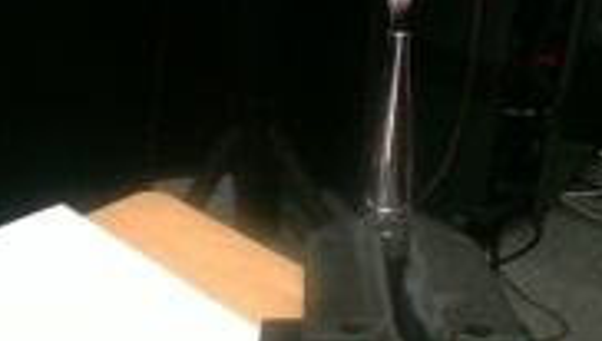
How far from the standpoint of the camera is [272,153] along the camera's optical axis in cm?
157.5

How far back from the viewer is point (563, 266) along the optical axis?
5.535 ft

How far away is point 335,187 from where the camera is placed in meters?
1.799

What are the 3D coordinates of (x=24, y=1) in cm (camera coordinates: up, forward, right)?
(27.1, 121.4, -44.9)

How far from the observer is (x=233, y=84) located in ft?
4.943

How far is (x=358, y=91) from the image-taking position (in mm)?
1682

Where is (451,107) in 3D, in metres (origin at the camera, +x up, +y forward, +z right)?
(0.138, 1.654, 0.343)

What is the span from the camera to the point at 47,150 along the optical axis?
1.321 metres

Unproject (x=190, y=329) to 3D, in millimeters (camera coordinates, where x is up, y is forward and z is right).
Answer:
(-110, 487, -76)

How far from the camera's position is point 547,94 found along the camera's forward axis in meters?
1.763

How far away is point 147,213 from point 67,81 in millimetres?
736

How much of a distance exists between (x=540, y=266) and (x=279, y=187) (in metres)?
0.649

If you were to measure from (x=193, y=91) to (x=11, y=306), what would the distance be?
1086mm

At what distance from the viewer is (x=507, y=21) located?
150.8 centimetres

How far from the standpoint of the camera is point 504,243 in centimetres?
177.1
